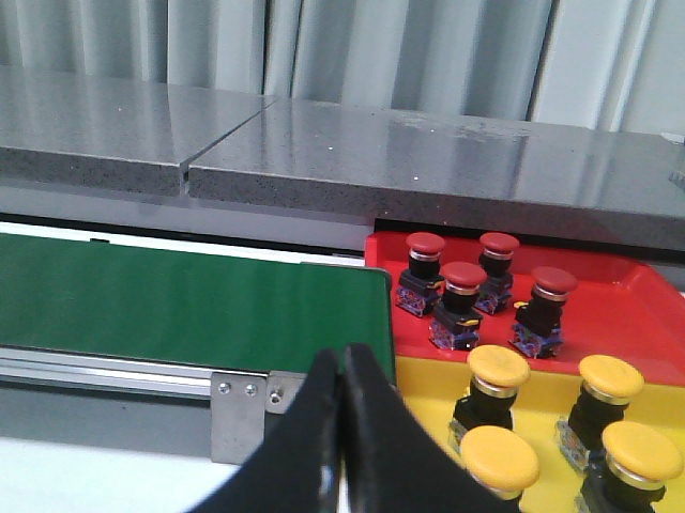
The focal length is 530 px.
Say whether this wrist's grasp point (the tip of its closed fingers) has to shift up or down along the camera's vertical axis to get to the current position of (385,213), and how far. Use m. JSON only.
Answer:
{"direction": "up", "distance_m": 0.067}

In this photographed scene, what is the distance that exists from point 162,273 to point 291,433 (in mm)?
357

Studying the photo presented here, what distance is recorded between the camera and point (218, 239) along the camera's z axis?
644 millimetres

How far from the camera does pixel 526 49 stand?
114.4 centimetres

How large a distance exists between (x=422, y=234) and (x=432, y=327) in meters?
0.09

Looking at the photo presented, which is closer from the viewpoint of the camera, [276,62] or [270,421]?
[270,421]

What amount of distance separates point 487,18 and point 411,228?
2.535 feet

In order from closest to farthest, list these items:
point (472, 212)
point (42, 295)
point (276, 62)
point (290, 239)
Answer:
point (42, 295)
point (472, 212)
point (290, 239)
point (276, 62)

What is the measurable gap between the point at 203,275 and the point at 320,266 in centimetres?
9.6

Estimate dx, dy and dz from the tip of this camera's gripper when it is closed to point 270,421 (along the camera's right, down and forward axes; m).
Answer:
(-0.045, 0.077, 0.208)

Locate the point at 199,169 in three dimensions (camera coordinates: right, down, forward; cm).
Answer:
(-15.7, -8.4, 59.5)

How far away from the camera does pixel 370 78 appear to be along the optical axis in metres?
1.26

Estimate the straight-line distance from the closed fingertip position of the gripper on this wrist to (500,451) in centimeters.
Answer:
17.6

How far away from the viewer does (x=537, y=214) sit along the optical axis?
0.59 metres

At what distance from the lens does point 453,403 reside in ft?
1.32

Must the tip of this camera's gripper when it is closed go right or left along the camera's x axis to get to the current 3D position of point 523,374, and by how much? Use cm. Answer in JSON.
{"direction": "right", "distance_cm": 10.8}

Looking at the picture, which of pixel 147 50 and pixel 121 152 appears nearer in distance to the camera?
pixel 121 152

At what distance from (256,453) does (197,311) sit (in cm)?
30.2

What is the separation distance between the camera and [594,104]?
112.9 centimetres

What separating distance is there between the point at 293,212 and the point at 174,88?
2.127 feet

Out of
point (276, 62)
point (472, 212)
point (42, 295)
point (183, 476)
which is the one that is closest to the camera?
point (183, 476)

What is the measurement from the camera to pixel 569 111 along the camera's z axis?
114.4 cm

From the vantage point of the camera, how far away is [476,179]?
0.66 metres

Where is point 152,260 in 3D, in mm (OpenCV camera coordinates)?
(-151, 13, 429)

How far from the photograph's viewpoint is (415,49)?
123.2cm

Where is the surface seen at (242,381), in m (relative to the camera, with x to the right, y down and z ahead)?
(-0.057, 0.080, 0.310)
